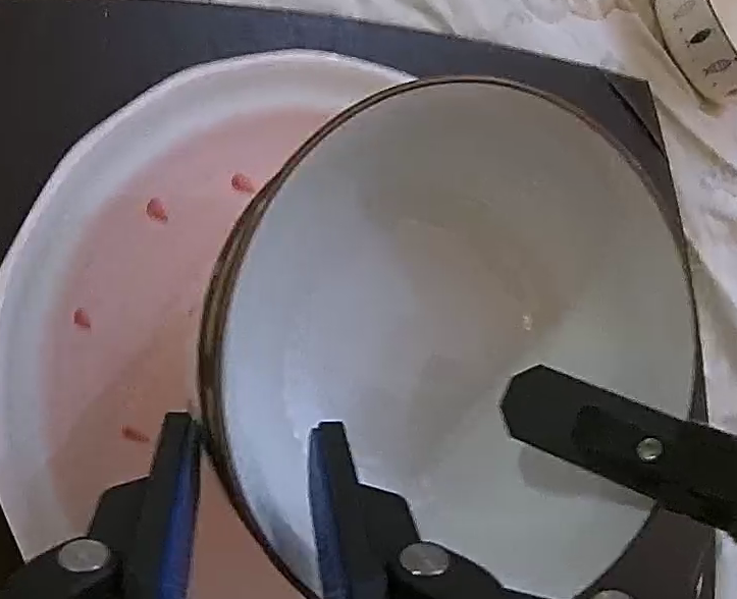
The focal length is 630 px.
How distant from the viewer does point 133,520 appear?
85 mm

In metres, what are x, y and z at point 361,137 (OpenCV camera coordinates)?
(-0.001, -0.032, 0.120)

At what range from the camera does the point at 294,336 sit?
12.9 centimetres

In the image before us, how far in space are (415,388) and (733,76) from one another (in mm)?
321

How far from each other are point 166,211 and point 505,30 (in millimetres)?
211

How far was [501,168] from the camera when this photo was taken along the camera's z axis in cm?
13.5

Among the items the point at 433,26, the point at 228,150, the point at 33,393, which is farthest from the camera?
the point at 433,26

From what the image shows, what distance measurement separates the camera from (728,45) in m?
0.307

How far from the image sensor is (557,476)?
0.144 meters

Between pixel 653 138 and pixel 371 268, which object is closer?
pixel 371 268

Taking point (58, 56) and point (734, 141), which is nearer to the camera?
point (58, 56)

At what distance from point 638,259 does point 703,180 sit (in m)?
0.262

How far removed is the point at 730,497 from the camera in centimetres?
10.5

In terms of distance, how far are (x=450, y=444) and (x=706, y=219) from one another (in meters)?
0.287

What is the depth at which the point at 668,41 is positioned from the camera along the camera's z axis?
1.133 feet

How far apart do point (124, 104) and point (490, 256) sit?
13.5 cm

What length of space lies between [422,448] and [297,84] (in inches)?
4.36

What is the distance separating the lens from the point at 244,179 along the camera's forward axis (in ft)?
0.616

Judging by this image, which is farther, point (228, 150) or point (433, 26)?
point (433, 26)

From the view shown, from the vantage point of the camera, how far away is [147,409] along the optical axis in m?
0.169

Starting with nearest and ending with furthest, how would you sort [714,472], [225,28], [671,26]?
[714,472], [225,28], [671,26]

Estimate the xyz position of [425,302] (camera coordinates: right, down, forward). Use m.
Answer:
(0.013, 0.001, 0.142)

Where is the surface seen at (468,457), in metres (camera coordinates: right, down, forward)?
(0.025, 0.038, 0.146)
